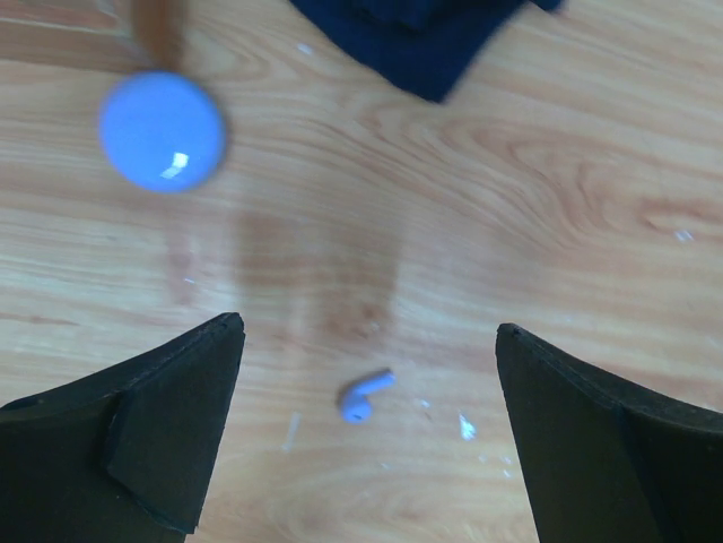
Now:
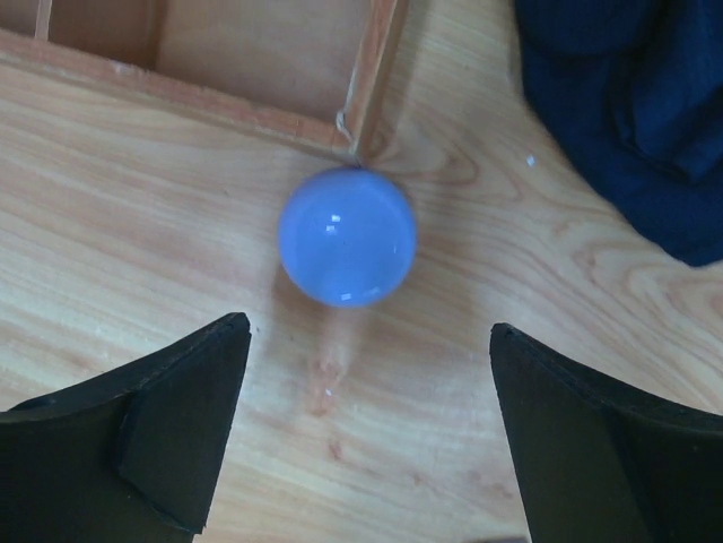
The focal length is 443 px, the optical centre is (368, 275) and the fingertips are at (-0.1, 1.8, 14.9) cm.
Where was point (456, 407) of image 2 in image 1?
[301, 268]
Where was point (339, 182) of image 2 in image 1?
[140, 82]
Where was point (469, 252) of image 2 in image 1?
[277, 133]
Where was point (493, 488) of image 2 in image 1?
[350, 331]
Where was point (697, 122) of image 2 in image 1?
out of view
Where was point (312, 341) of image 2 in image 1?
[162, 237]
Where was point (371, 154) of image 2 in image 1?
[168, 61]
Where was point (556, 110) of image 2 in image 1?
out of view
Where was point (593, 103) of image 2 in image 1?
out of view
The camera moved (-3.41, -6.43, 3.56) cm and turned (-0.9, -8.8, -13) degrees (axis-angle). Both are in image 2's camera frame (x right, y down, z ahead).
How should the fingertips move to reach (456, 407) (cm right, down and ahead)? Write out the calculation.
Match in image 1: (301, 268)
Lens distortion: small
Without the rotation = (301, 268) rotated by (0.9, 8.8, 13) degrees = (373, 254)
Disparity in y = 254 − 407 = -153 px
Pixels from centre = 254 − 275 = -21 px
Depth = (focal length × move down − pixels from centre × move ahead) / disparity = (443 × (-6.43) − (-21) × 3.56) / (-153) = (-2848.49 − (-74.76)) / (-153) = -2773.73 / (-153) = 18.1 cm
Right of the camera = (x − centre x) × depth / focal length = (456 − 368) × 18.1 / 443 = 3.6 cm
Down from the camera = (y − centre y) × depth / focal length = (407 − 275) × 18.1 / 443 = 5.4 cm
Offset = (right, down, depth) − fingertips = (3.6, 5.4, 18.1) − (-0.1, 1.8, 14.9) = (3.7, 3.6, 3.2) cm
Between the fingers? no
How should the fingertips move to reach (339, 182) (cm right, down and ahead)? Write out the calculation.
Match in image 1: (140, 82)
Lens distortion: small
Without the rotation = (140, 82) rotated by (0.9, 8.8, 13) degrees = (265, 48)
Disparity in y = 48 − 182 = -134 px
Pixels from centre = 48 − 275 = -227 px
Depth = (focal length × move down − pixels from centre × move ahead) / disparity = (443 × (-6.43) − (-227) × 3.56) / (-134) = (-2848.49 − (-808.12)) / (-134) = -2040.37 / (-134) = 15.2 cm
Right of the camera = (x − centre x) × depth / focal length = (339 − 368) × 15.2 / 443 = -1.0 cm
Down from the camera = (y − centre y) × depth / focal length = (182 − 275) × 15.2 / 443 = -3.2 cm
Offset = (right, down, depth) − fingertips = (-1.0, -3.2, 15.2) − (-0.1, 1.8, 14.9) = (-0.9, -5.0, 0.3) cm
Between the fingers? no
